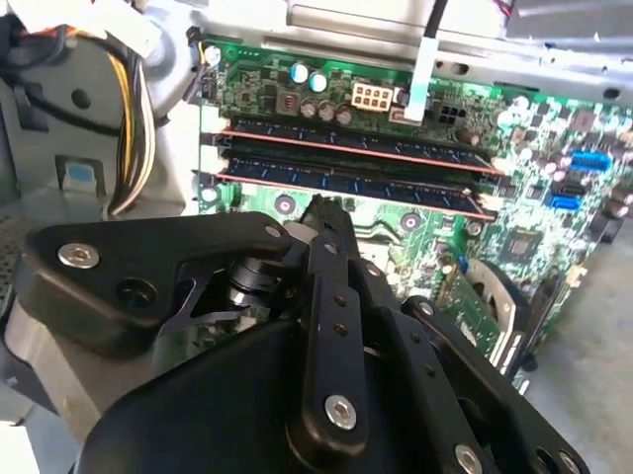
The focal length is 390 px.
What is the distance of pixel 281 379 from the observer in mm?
72

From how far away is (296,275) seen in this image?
0.364 feet

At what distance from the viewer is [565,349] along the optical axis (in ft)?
0.853

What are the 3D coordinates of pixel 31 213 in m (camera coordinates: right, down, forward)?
(-0.153, -0.012, 0.208)

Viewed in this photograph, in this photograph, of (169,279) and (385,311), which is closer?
(169,279)

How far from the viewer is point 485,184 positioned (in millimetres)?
215

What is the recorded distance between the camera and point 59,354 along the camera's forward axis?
0.063 meters

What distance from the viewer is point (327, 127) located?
7.81 inches

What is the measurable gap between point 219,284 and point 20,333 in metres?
0.045

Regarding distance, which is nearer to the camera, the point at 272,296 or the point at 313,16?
the point at 272,296

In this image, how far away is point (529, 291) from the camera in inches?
10.08

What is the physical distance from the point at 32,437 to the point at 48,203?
6.11 inches

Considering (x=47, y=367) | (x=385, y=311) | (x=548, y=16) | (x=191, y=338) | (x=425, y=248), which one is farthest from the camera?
(x=191, y=338)

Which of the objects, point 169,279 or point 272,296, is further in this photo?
point 272,296

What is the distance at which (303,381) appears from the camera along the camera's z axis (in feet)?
0.216

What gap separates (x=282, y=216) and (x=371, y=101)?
0.270 feet

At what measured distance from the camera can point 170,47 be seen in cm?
19.8

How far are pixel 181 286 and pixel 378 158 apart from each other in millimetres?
139

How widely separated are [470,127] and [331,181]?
0.080 meters

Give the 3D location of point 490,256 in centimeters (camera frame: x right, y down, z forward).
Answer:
(10.9, 1.3, 24.4)

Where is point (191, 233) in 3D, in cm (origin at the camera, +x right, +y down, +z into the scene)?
(-2.9, -0.1, 9.1)

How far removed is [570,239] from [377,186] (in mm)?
135

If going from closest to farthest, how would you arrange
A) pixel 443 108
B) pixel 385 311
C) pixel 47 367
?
1. pixel 47 367
2. pixel 385 311
3. pixel 443 108
